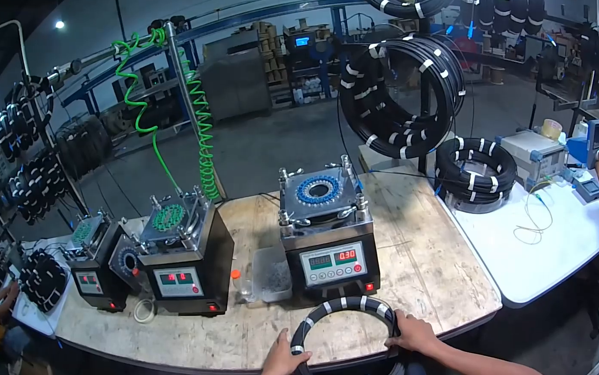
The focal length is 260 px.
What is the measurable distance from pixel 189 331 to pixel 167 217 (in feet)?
1.175

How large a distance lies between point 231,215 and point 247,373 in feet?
2.176

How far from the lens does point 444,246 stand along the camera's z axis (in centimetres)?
72.8

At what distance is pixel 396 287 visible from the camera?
670mm

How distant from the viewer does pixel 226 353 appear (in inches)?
24.28

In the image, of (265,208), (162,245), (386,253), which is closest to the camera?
(162,245)

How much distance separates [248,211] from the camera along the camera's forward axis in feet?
3.602

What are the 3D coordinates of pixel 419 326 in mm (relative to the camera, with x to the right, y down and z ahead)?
(253, 310, 478)

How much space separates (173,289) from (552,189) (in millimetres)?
1530

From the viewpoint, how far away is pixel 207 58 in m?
4.128

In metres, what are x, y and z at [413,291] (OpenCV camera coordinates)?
(0.310, 0.292, 0.645)

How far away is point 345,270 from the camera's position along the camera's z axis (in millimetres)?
622

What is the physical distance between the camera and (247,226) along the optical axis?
1023mm

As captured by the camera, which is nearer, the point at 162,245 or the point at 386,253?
the point at 162,245

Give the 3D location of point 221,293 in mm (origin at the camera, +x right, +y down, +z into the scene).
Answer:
(-250, 325, 748)

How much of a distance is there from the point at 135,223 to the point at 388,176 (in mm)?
1114

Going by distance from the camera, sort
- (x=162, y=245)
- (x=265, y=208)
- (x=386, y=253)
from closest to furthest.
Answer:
(x=162, y=245) → (x=386, y=253) → (x=265, y=208)

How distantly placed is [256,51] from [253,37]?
0.504 meters

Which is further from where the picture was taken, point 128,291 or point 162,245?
point 128,291

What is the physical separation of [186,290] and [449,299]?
736mm

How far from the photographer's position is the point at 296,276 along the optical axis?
0.638 metres

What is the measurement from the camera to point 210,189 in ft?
3.774
